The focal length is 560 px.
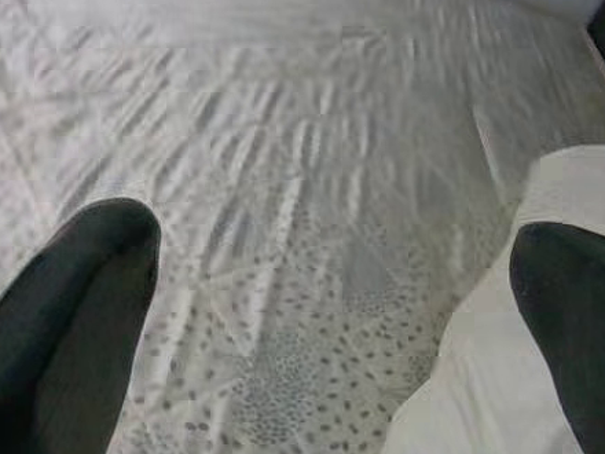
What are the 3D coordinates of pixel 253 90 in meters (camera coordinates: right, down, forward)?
(-0.064, -0.182, 0.739)

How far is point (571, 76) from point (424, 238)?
0.63 meters

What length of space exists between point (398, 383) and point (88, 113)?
0.44 metres

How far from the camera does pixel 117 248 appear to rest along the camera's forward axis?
83 millimetres

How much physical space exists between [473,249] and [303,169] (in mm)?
218

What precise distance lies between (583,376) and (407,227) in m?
0.56

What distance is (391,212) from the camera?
0.65 meters

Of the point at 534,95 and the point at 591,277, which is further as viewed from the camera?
the point at 534,95

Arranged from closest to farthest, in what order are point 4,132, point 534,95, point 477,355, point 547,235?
point 547,235
point 477,355
point 4,132
point 534,95

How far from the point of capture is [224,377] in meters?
0.45

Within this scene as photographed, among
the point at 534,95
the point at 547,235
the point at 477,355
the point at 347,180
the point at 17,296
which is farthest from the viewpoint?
the point at 534,95

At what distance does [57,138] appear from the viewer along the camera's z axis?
1.913 ft

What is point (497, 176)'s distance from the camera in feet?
2.51

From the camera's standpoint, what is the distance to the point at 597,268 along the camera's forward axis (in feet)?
0.26

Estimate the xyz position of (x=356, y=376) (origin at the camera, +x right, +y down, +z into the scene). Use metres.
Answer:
(0.047, 0.128, 0.489)

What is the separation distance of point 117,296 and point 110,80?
0.65 metres

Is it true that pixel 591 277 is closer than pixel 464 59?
Yes

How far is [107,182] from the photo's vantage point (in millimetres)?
561

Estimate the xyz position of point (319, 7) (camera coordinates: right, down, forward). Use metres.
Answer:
(0.031, -0.386, 0.968)

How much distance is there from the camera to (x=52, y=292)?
0.227 feet

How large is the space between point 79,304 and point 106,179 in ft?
1.72

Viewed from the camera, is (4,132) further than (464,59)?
No

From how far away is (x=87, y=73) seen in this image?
2.199ft
